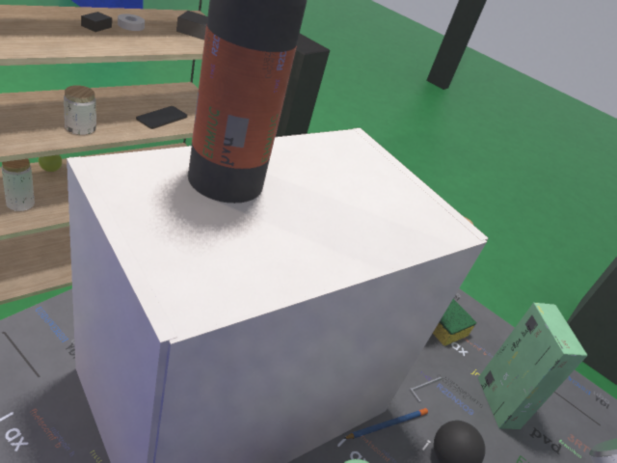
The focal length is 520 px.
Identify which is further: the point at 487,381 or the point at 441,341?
the point at 441,341

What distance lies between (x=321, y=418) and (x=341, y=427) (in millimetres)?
82

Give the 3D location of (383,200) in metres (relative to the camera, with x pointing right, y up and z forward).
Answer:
(0.082, 0.034, 0.571)

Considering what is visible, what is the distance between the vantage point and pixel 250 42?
0.404 meters

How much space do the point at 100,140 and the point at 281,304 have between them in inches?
45.61

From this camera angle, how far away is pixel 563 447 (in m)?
0.784

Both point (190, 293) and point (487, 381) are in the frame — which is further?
point (487, 381)

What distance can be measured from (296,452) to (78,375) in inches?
11.74

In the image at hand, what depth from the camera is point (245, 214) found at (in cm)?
49.2

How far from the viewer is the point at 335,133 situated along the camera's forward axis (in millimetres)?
666

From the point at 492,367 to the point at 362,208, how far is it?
423mm

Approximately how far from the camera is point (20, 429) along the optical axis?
0.611m

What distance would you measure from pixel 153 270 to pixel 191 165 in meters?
0.129

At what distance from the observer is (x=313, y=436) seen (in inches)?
25.64

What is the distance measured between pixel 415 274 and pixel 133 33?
3.906 ft

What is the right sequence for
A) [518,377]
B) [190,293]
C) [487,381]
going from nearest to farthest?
[190,293]
[518,377]
[487,381]

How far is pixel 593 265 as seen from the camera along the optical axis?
2479 mm

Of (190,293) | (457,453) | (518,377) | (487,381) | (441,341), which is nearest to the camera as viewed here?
(190,293)

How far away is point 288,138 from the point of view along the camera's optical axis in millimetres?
626

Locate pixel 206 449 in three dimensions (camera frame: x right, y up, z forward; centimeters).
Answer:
(-9.7, -20.8, 50.1)

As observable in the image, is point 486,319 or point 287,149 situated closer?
point 287,149

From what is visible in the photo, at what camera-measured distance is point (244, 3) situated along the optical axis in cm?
38.7

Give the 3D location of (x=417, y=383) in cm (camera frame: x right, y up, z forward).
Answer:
(16.9, -23.5, 80.9)
